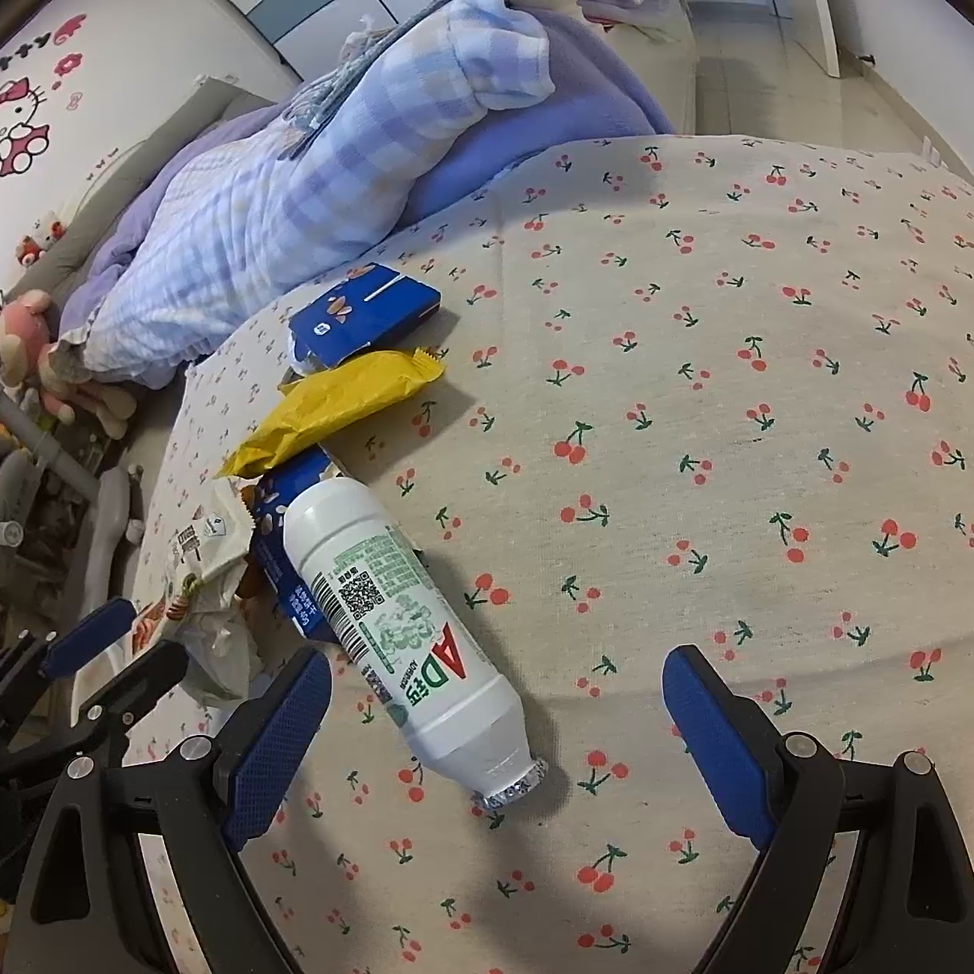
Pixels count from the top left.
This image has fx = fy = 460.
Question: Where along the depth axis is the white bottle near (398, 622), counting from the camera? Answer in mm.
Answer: 128

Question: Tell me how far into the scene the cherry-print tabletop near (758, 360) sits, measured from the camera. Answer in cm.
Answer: 15.7

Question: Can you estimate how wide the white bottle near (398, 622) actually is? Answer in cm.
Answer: 3.3

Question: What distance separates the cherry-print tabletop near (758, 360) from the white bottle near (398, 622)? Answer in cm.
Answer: 16.6

